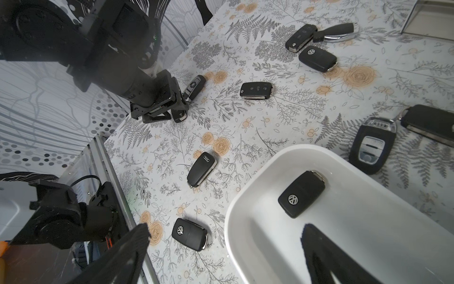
Q1. Under 500 mm from my fingertips to the loose keys at pixel (256, 90)? (Y/N)
A1. Y

Q2. left or right to line up w/ the storage box at pixel (380, 221)? Tell me briefly.
A2. I'm going with right.

Q3. The badged key at pixel (302, 194) right of the gripper? (Y/N)
A3. Y

Q4. What is the forward (approach-axis) distance from the jaw tips to the badged key at pixel (302, 194)? Tell me briefly.
A4. Still 104 mm.

Q5. Tell me how much farther the gripper must advance to line up with the storage box at pixel (380, 221). Tell me briefly.
A5. Roughly 67 mm.

